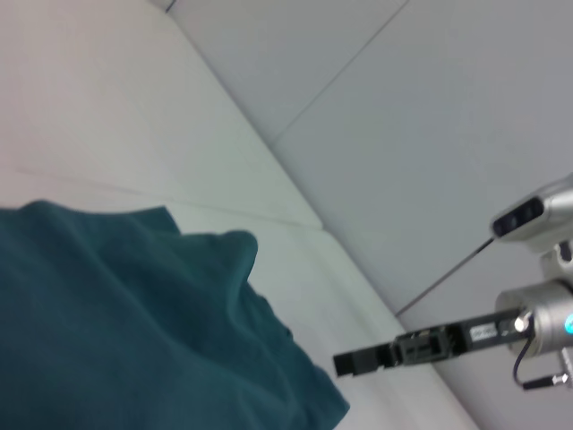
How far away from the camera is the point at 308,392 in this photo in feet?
1.584

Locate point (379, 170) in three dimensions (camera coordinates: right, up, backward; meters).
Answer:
(0.163, 0.079, -0.898)

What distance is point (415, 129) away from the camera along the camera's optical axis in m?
0.870

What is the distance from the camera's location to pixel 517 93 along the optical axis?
31.55 inches

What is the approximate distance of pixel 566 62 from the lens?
77.2 cm

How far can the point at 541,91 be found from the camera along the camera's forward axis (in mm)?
787

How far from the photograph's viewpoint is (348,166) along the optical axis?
36.42 inches

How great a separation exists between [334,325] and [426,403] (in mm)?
167

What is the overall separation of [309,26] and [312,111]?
151 mm

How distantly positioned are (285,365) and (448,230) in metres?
0.446

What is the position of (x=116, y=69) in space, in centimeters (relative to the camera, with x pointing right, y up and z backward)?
(-21.0, 19.2, -70.7)

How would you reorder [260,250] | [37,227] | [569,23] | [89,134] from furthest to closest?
1. [569,23]
2. [260,250]
3. [89,134]
4. [37,227]

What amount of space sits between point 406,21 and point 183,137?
0.422 m

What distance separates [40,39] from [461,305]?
2.176 ft

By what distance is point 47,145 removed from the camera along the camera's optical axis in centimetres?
47.0

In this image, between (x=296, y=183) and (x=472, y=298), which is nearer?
(x=472, y=298)

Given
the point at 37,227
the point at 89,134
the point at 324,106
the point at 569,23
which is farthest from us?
the point at 324,106

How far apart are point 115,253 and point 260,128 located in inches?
24.64

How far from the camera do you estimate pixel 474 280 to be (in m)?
0.815

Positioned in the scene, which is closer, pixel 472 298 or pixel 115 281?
pixel 115 281

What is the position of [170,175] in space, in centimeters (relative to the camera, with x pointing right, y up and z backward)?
(-12.3, 4.9, -61.2)

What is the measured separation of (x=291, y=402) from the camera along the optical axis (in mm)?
451

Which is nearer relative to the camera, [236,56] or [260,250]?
[260,250]
